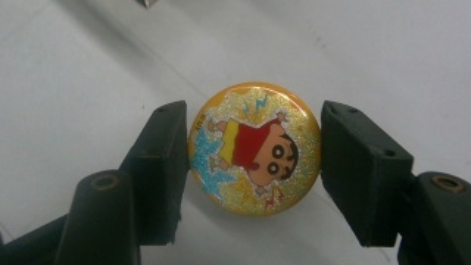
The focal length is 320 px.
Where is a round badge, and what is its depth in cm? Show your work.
Pixel: (253, 143)
Edges: (254, 83), (254, 215)
Span in the image = 215 - 83 = 132 px
Physical span: about 3.7 cm
Distance from the camera = focal length * physical span / span in the image = 320 * 3.7 / 132 = 9.0 cm
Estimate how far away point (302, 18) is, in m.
0.153
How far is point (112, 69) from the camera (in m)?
0.146
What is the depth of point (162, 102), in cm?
14.1
